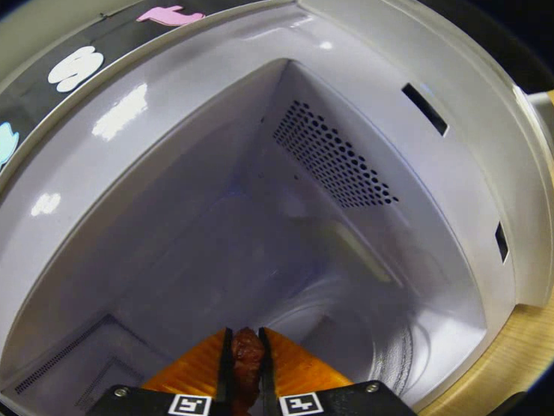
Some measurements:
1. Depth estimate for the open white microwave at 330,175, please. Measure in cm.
11.2 cm
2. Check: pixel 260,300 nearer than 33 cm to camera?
yes
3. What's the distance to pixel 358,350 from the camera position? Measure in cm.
14.5 cm
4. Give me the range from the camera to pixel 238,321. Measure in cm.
25.3 cm
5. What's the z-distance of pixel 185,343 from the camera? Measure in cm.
23.1 cm
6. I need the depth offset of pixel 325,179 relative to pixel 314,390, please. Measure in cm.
5.2 cm
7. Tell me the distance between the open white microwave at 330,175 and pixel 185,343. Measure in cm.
27.1 cm
